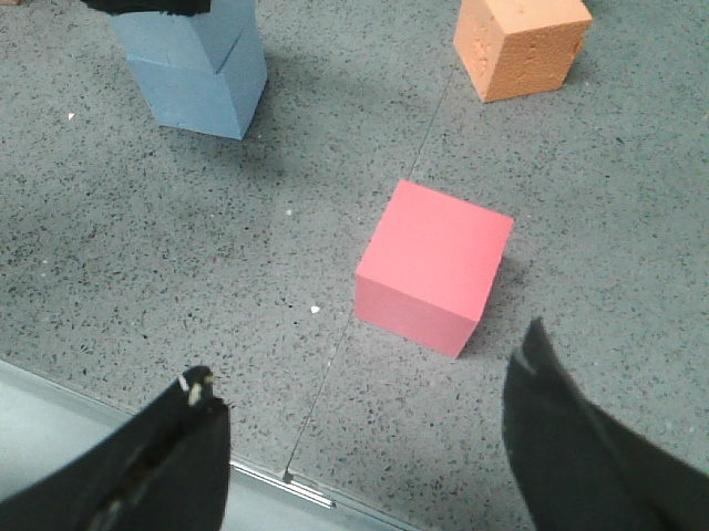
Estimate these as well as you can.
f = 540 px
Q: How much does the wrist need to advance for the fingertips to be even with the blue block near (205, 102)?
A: 25.7 cm
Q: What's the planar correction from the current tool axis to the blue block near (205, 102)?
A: left: 9.6 cm, up: 3.9 cm
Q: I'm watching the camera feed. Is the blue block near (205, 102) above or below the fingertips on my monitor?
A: above
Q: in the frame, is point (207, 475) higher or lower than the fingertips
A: lower
